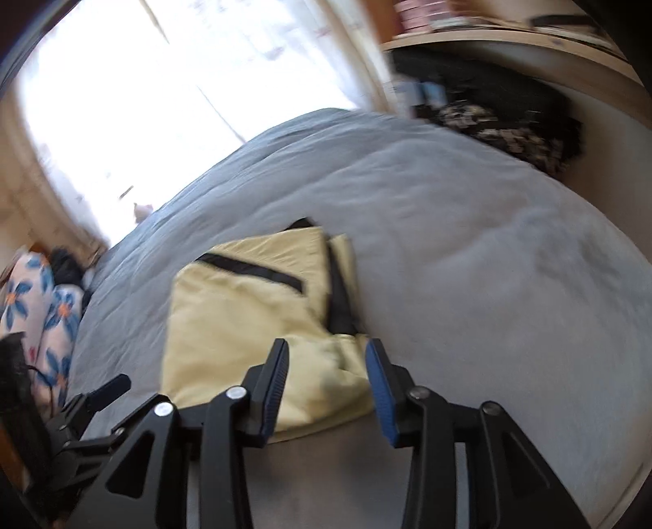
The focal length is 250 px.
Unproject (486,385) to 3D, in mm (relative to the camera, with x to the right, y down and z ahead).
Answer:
(134, 89, 164)

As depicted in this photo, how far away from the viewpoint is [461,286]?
0.775 feet

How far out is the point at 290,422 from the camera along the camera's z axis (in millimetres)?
183

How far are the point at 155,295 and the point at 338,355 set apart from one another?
51.0cm

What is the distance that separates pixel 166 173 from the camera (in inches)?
41.88

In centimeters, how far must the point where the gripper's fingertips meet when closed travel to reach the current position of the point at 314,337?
11.3

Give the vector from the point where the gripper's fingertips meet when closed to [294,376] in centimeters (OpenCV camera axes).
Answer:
(-2.9, 4.7, 7.4)

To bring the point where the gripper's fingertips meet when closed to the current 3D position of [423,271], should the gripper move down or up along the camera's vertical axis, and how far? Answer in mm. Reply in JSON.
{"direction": "up", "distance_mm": 45}

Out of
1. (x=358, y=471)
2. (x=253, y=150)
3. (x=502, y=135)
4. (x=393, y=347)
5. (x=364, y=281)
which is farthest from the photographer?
(x=253, y=150)

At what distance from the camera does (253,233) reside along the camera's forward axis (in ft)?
1.540

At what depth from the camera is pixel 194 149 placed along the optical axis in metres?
1.020

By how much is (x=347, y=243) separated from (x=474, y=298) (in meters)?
0.188

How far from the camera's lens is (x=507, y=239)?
9.56 inches

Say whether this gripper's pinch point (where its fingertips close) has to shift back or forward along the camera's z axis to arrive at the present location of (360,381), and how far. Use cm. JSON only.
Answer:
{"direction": "forward", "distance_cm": 5.3}

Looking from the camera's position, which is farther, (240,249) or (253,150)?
(253,150)

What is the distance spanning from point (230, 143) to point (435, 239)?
1.171 meters

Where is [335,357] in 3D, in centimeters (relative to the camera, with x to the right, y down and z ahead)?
(0.8, 6.7, 20.6)

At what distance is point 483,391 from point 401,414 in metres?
0.144

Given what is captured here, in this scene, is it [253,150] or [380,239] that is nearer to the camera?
[380,239]

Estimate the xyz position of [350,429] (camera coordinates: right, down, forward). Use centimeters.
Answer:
(2.1, 13.2, 19.0)

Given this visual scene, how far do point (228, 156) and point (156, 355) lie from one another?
100.0cm

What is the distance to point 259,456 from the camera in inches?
7.72

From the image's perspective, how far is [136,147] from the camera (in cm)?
89.9

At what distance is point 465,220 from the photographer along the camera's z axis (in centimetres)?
28.9

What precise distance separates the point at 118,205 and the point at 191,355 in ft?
4.749

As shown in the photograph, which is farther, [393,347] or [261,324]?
[261,324]

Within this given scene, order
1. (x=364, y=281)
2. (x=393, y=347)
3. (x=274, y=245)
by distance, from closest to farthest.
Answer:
(x=393, y=347) < (x=364, y=281) < (x=274, y=245)
